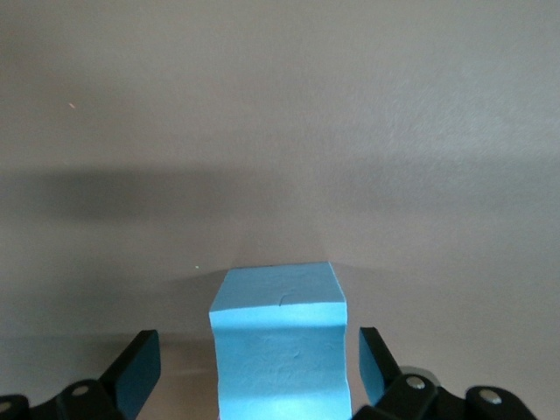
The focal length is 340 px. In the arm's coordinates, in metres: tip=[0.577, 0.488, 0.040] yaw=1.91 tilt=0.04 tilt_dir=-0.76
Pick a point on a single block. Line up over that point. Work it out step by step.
Single block: at (277, 306)
Going straight down, the gripper lands at: (259, 334)
Error right in the picture ≈ 0.009 m
Error up in the picture ≈ 0.023 m
Picture right, in the arm's axes = (cos(yaw), sin(yaw)) = (cos(1.91), sin(1.91)) = (-0.333, 0.943)
Picture up, in the arm's axes = (-sin(yaw), cos(yaw)) = (-0.943, -0.333)
Move = error right · picture right + error up · picture up = 0.009 · (-0.333, 0.943) + 0.023 · (-0.943, -0.333) = (-0.025, 0.001) m
Target = tip + move = (0.577, 0.488) + (-0.025, 0.001) = (0.552, 0.489) m
Length of the move = √((-0.025)² + 0.001²) = 0.025 m
Lined up before moving (within 0.02 m)? 0.025 ≥ 0.02, so no
